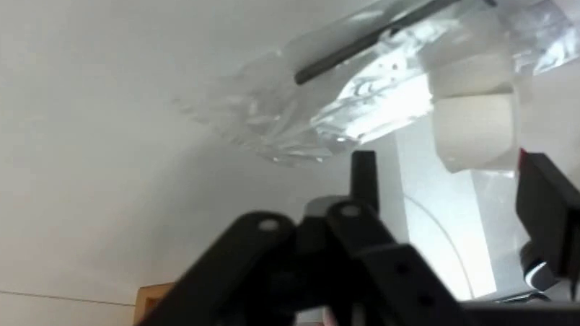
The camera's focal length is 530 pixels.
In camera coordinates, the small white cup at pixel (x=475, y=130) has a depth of 175 mm.
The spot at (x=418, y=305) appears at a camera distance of 86 mm.
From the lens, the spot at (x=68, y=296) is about 382 mm away.
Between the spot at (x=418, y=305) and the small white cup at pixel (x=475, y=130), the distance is 104 mm.
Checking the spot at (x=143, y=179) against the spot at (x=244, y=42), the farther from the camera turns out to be the spot at (x=143, y=179).
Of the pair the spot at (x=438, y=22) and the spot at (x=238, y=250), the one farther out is the spot at (x=438, y=22).
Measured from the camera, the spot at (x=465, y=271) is 373 mm away.
